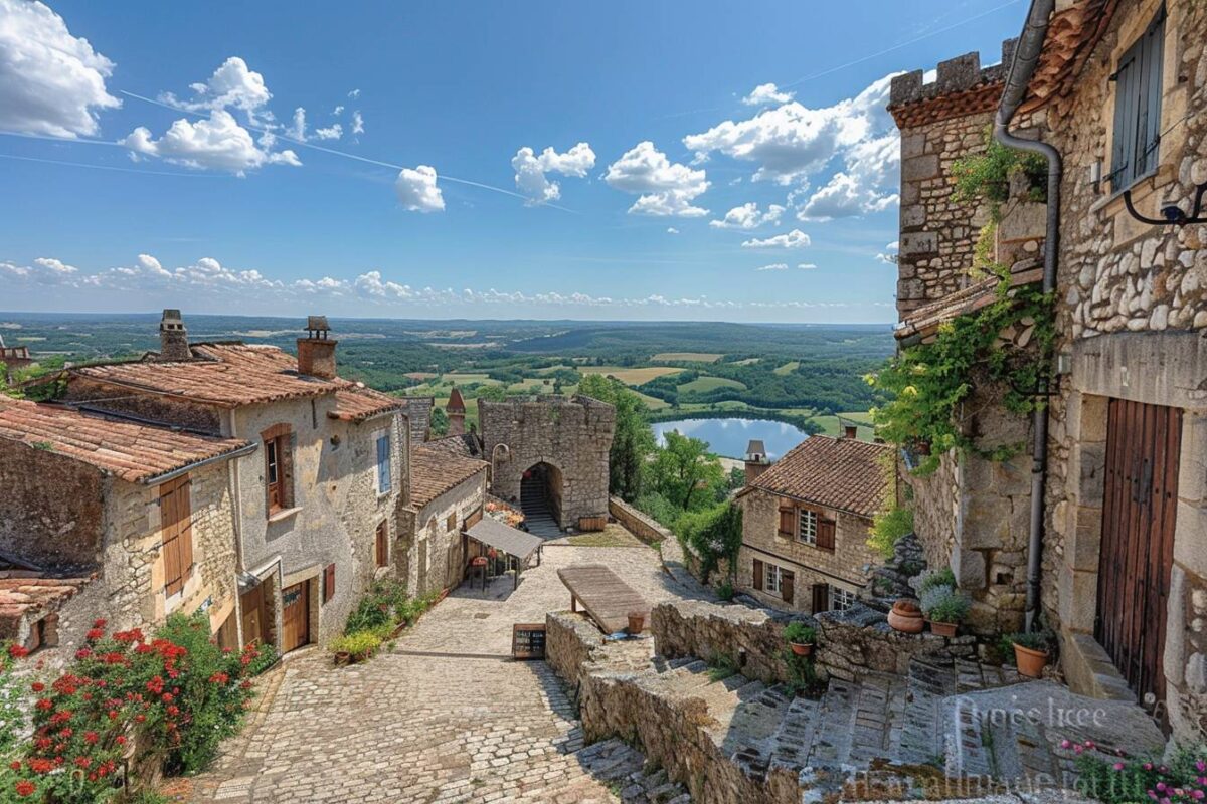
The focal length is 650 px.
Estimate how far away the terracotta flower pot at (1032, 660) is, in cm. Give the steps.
Edge pixels: (1029, 647), (1029, 678)
Real size ≈ 24.1 cm
Size in pixels = 678 - 647 = 31 px
Depth = focal length × real size / size in pixels = 650 × 24.1 / 31 = 505.3 cm
